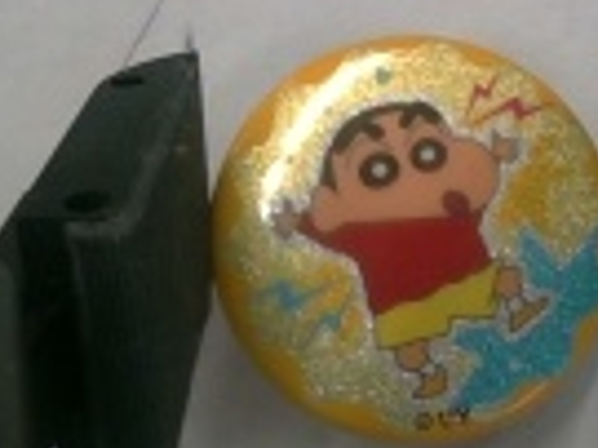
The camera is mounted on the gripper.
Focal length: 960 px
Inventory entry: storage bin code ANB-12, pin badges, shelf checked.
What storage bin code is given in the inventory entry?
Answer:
The storage bin code is ANB-12.
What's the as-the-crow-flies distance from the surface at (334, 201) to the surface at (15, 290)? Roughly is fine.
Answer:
3 cm
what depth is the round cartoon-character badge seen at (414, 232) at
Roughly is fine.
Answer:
9 cm
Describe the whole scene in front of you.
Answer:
A round, glittery badge with a yellow-orange rim lies on a pale surface, showing a cartoon child in a red top and yellow shorts with arms flung out. To its left is a dark, angular piece with two small holes, which may be part of your gripper. The view is close up and somewhat blurry.
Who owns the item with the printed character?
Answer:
Can't tell from the photo.
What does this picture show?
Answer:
It shows a shiny round badge with a cartoon child on it, next to a dark angular part on a pale surface.
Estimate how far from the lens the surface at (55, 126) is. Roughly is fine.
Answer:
12 cm
